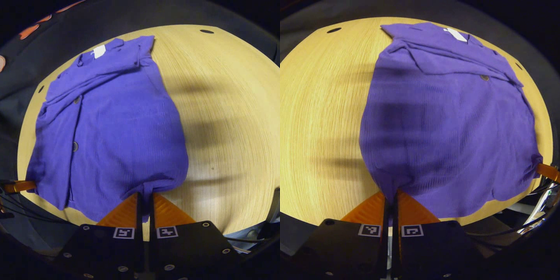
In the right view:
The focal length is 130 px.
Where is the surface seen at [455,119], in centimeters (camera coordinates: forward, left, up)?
(18.8, -5.7, 3.5)

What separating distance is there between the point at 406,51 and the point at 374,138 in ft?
0.674

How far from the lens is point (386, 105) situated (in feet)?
0.558

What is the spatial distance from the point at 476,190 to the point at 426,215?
5.36 inches

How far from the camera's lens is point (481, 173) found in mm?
192

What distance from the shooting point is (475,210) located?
0.597 ft

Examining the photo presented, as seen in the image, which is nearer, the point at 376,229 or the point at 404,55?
the point at 376,229

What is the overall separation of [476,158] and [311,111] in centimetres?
28.8

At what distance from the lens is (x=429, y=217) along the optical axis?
8.6cm

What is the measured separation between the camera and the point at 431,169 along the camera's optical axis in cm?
17.1

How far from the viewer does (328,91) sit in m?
0.151

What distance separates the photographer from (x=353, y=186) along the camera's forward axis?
0.146 m

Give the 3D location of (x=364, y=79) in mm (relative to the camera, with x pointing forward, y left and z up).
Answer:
(168, 85, 117)

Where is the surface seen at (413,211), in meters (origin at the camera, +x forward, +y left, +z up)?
(0.097, 0.002, -0.073)

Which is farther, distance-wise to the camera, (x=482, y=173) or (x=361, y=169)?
(x=482, y=173)

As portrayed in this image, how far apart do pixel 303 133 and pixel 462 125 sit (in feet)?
0.847

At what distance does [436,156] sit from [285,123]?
10.85 inches

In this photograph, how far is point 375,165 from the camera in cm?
15.2

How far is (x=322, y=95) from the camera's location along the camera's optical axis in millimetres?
148

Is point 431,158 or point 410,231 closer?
point 410,231

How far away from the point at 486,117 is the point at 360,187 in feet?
0.818
